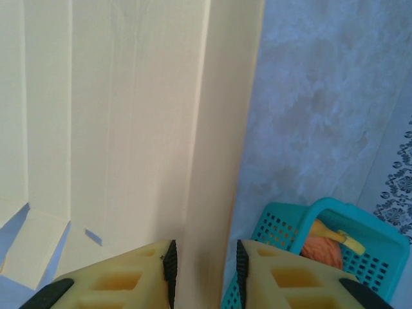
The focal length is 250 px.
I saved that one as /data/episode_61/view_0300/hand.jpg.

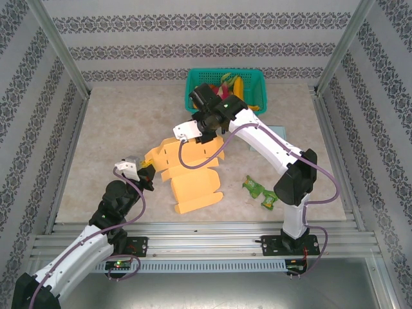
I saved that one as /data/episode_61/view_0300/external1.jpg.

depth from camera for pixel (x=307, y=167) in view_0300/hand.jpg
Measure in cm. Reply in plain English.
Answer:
Maybe 41.3cm.
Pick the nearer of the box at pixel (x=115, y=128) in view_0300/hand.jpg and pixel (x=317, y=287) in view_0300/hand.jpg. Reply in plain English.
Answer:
Pixel (x=317, y=287) in view_0300/hand.jpg is nearer.
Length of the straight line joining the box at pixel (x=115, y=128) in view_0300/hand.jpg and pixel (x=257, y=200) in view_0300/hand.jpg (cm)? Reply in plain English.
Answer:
~27.7cm
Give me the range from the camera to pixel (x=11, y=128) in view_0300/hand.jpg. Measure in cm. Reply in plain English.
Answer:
That's 17.6cm.
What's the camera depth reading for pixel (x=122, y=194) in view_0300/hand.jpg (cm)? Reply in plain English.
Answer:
Looks like 14.8cm.
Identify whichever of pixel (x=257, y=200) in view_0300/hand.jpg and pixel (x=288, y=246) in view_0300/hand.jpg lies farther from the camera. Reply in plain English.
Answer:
pixel (x=257, y=200) in view_0300/hand.jpg
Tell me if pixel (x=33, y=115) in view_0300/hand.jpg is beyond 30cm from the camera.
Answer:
No.
